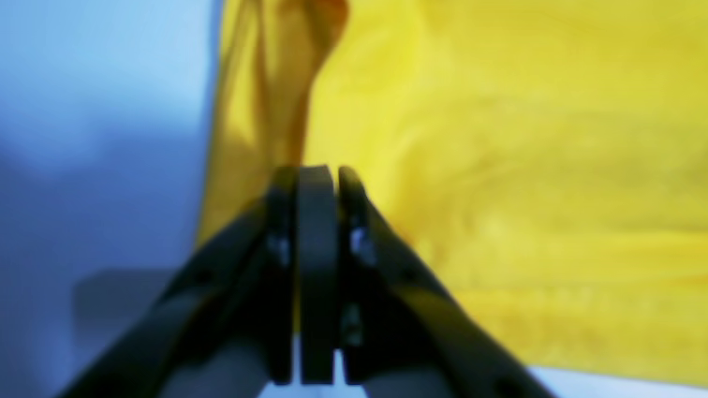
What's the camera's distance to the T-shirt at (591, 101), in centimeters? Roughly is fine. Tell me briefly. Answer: Roughly 16cm from the viewpoint.
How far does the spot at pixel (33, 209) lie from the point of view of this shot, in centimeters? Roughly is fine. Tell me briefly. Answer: Close to 17cm.
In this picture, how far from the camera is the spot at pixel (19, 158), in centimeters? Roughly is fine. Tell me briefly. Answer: The spot at pixel (19, 158) sits about 17cm away.
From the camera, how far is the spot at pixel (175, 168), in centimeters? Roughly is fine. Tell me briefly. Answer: I'd say 17cm.
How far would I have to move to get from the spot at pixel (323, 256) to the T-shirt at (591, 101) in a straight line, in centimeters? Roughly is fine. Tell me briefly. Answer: It's about 11cm.
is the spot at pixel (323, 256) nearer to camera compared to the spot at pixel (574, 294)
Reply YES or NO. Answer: YES
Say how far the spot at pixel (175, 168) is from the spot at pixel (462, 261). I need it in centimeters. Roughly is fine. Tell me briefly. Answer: My estimate is 10cm.
